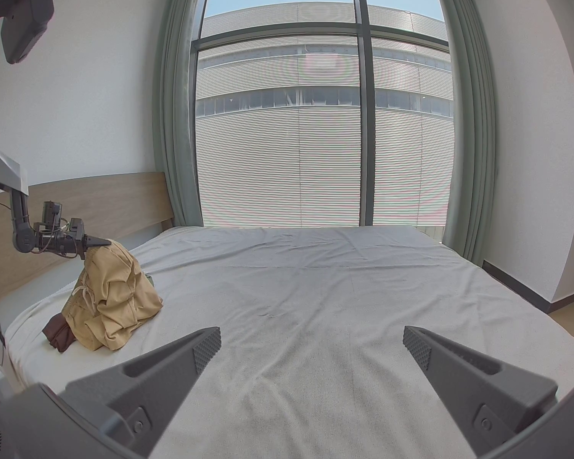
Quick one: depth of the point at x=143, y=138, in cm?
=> 133.0 centimetres
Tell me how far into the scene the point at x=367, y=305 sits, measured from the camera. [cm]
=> 54.5 centimetres
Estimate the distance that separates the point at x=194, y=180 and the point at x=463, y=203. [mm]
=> 2157 millimetres
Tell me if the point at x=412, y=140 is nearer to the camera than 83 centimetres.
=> no
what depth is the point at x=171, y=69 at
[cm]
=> 122.0 centimetres
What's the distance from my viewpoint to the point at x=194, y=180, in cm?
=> 153.1 centimetres
